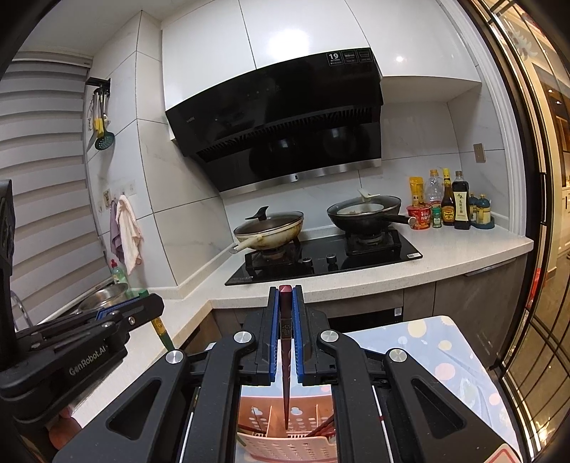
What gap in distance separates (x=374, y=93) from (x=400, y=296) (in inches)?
28.91

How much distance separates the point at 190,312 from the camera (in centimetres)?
68.0

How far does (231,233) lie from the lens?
1319mm

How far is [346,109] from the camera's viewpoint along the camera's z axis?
2.361ft

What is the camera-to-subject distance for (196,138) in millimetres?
836

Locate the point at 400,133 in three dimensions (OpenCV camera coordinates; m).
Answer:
(0.617, -0.569, 0.977)

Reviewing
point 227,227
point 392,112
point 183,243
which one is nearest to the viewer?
point 183,243

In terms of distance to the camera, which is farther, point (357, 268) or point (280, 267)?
point (280, 267)

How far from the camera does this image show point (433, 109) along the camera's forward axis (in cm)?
88.1

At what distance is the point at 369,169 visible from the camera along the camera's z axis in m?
1.067

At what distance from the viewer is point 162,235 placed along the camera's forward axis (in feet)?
2.469

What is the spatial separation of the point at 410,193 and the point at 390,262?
578 mm

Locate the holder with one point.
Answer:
(285, 445)

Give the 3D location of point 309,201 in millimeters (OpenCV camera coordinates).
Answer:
(123, -206, 1174)

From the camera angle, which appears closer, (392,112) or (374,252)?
(374,252)

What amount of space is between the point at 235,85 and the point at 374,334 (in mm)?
943

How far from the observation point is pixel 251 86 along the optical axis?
688 mm

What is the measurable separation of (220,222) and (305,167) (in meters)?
0.558
